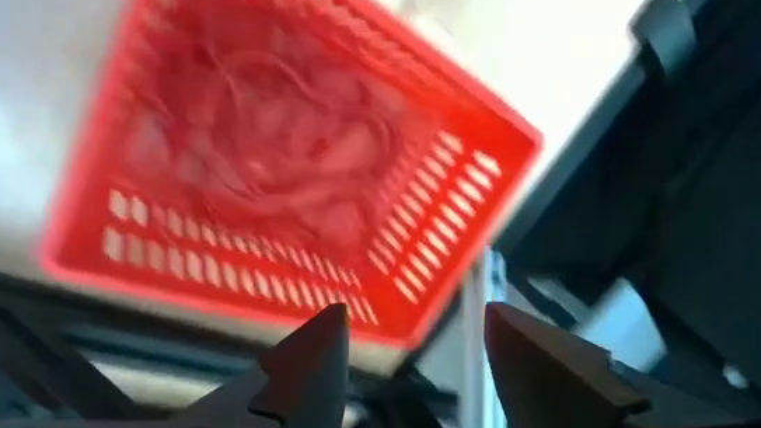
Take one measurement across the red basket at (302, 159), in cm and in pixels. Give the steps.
Real size ≈ 15.2 cm
Opposite edges: (92, 110), (507, 201)
Apparent size = √((507 − 92)² + (201 − 110)²) = 425 px
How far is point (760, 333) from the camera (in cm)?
55.3
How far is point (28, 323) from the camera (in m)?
0.16
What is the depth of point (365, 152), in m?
0.21
